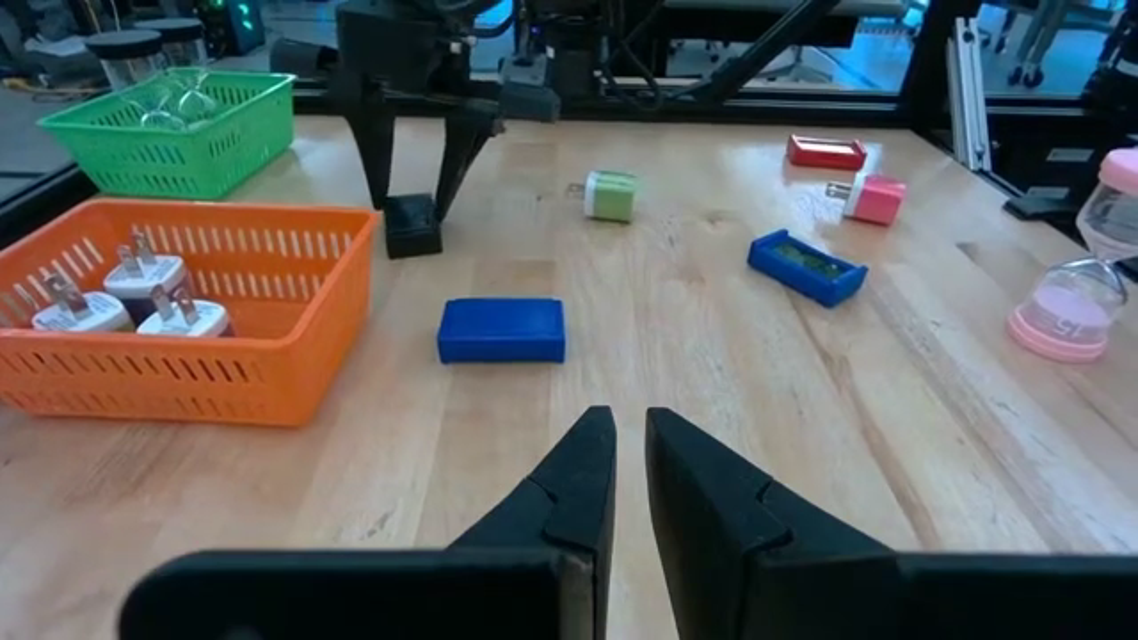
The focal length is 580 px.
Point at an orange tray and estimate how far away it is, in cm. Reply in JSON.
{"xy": [278, 258], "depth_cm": 30.1}
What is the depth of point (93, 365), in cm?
21.8
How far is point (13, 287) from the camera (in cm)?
24.6
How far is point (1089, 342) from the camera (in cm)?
29.1
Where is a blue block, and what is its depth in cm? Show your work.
Pixel: (495, 329)
Edges: (440, 331), (564, 331)
Size in pixels = 564 − 440 = 124 px
Real size ≈ 6.0 cm
Depth = focal length × real size / size in pixels = 580 × 6.0 / 124 = 28.1 cm
